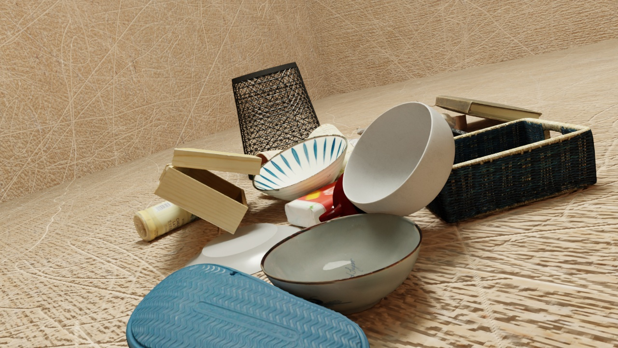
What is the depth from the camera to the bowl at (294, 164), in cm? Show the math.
Edges: (253, 187), (348, 143)
Real size across the view: about 17.9 cm
Size in pixels = sqrt((348 - 253)^2 + (187 - 143)^2) = 105 px
Focal length: about 440 px
Depth = focal length * real size / size in pixels = 440 * 17.9 / 105 = 75.0 cm
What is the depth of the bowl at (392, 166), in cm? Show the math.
Edges: (402, 103), (402, 216)
Real size across the view: about 12.6 cm
Size in pixels = 216 - 103 = 113 px
Depth = focal length * real size / size in pixels = 440 * 12.6 / 113 = 49.1 cm
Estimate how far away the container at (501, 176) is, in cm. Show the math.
Edges: (427, 206), (595, 160)
Real size across the view: about 22.5 cm
Size in pixels = sqrt((595 - 427)^2 + (206 - 160)^2) = 174 px
Depth = focal length * real size / size in pixels = 440 * 22.5 / 174 = 56.9 cm
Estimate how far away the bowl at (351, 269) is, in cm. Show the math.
Edges: (269, 280), (421, 230)
Real size across the view: about 14.9 cm
Size in pixels = sqrt((421 - 269)^2 + (280 - 230)^2) = 160 px
Depth = focal length * real size / size in pixels = 440 * 14.9 / 160 = 41.0 cm
